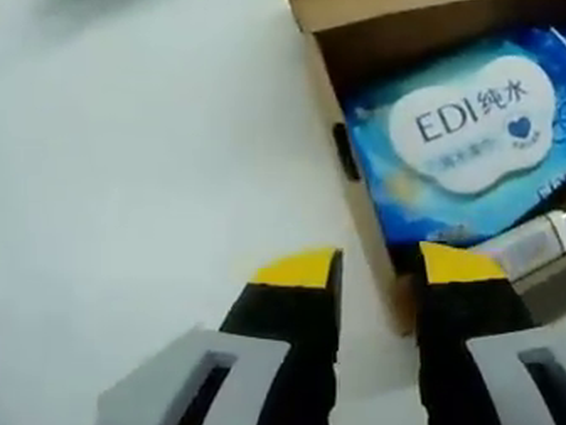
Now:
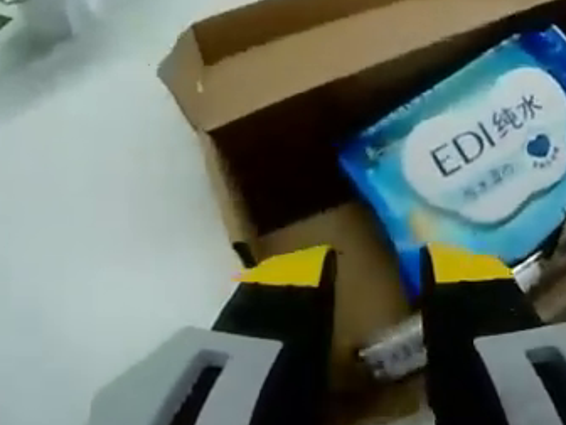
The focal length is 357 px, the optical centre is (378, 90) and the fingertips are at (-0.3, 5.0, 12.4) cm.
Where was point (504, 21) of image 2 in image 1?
out of view
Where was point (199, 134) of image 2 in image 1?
[304, 34]
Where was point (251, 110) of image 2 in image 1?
[352, 21]
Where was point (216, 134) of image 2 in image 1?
[320, 36]
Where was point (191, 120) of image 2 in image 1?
[298, 21]
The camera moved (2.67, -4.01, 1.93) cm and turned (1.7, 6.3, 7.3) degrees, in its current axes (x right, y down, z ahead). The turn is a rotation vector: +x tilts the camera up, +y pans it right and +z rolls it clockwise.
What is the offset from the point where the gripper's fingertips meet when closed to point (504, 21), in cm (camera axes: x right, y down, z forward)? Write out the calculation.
In image 1: out of view, so can't triangulate
Depth ~ 22.7 cm
Right of the camera ~ 8.5 cm
Down from the camera ~ -4.6 cm
Offset = (right, down, depth) - fingertips = (8.5, -4.6, 22.7) - (-0.3, 5.0, 12.4) = (8.8, -9.6, 10.3) cm
Would the fingertips close on that exact spot? no
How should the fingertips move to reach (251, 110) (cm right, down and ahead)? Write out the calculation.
In image 1: (352, 21)
Lens distortion: small
Corrected for the turn = (352, 21) rotated by (-1.7, -6.3, -7.3) degrees = (304, 37)
Parallax in y = 37 - 110 = -73 px
Pixels from centre = 37 - 90 = -53 px
Depth = (focal length * move down - pixels from centre * move ahead) / parallax = (357 * (-4.01) - (-53) * 1.93) / (-73) = (-1431.57 - (-102.29)) / (-73) = -1329.28 / (-73) = 18.2 cm
Right of the camera ~ -6.8 cm
Down from the camera ~ 1.1 cm
Offset = (right, down, depth) - fingertips = (-6.8, 1.1, 18.2) - (-0.3, 5.0, 12.4) = (-6.5, -3.9, 5.8) cm
Would the fingertips close on that exact spot? no
